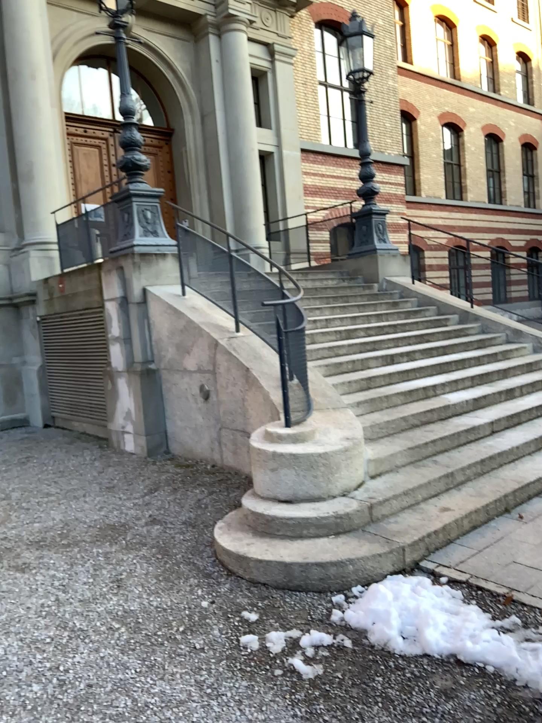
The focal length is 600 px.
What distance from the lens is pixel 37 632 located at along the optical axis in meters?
3.08

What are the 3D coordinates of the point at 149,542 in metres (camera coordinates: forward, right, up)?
(4.12, -0.82, -1.29)

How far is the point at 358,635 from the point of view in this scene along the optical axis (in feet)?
9.47

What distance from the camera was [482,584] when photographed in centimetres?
326

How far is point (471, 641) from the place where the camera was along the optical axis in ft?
8.98

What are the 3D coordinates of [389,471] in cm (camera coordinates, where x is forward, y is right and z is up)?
(437, 87, -86)

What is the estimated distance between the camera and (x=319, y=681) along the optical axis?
260 cm

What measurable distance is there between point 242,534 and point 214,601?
0.58 m

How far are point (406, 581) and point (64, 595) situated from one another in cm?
193

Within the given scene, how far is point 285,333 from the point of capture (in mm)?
4230

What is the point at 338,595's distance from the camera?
3.26 m

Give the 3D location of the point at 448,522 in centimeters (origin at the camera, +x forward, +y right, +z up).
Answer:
(388, 115, -109)

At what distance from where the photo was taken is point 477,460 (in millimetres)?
4715

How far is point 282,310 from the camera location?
424 centimetres

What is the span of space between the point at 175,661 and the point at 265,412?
2370 mm

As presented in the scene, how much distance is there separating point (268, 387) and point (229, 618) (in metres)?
2.12

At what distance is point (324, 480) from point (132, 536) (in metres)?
1.42
